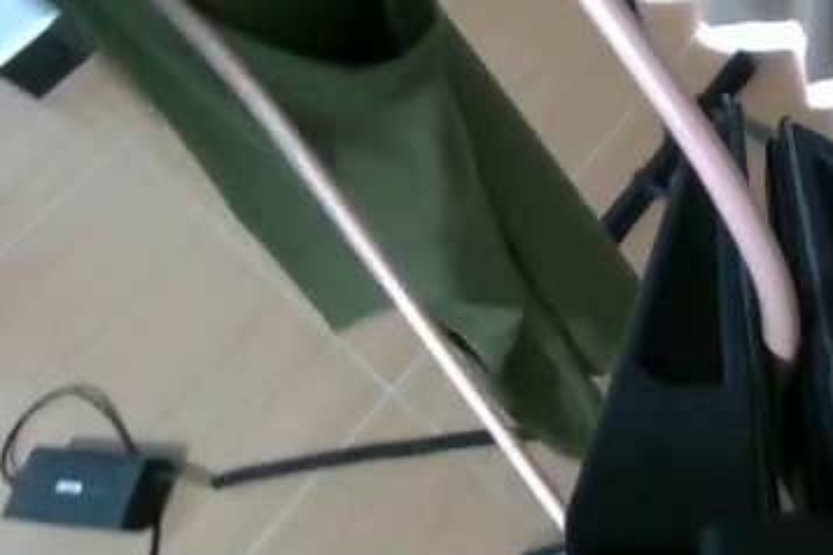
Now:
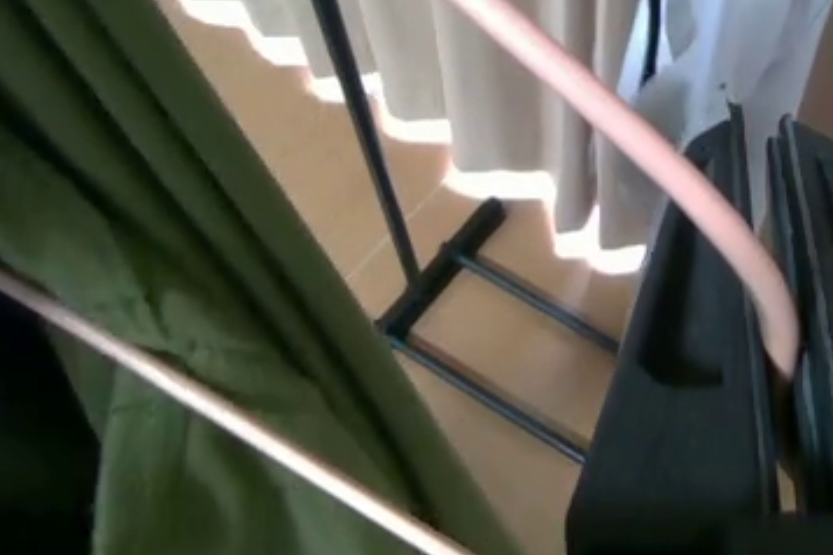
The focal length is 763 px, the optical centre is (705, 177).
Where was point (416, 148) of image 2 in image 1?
[664, 6]
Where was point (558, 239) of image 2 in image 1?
[810, 88]
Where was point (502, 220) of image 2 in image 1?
[752, 73]
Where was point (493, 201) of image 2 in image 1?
[742, 55]
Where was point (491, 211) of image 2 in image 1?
[740, 64]
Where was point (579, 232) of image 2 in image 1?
[832, 80]
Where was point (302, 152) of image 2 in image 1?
[565, 18]
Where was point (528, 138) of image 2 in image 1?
out of view
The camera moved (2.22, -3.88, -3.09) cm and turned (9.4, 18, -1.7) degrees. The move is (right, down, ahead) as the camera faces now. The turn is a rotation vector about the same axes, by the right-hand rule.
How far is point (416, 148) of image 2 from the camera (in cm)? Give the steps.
Match in image 1: (664, 6)
Lens distortion: small
With the camera's turn undone = (664, 6) rotated by (-9.4, -18, 1.7) degrees = (418, 123)
Disparity in y = 123 - 148 = -25 px
Pixels from centre = 123 - 177 = -54 px
Depth = (focal length × move down - pixels from centre × move ahead) / disparity = (763 × (-3.88) - (-54) × (-3.09)) / (-25) = (-2960.44 - 166.86) / (-25) = -3127.3 / (-25) = 125.1 cm
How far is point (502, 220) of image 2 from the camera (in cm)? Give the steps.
Match in image 1: (752, 73)
Lens distortion: small
With the camera's turn undone = (752, 73) rotated by (-9.4, -18, 1.7) degrees = (509, 196)
Disparity in y = 196 - 220 = -24 px
Pixels from centre = 196 - 177 = 19 px
Depth = (focal length × move down - pixels from centre × move ahead) / disparity = (763 × (-3.88) - 19 × (-3.09)) / (-24) = (-2960.44 - (-58.71)) / (-24) = -2901.73 / (-24) = 120.9 cm
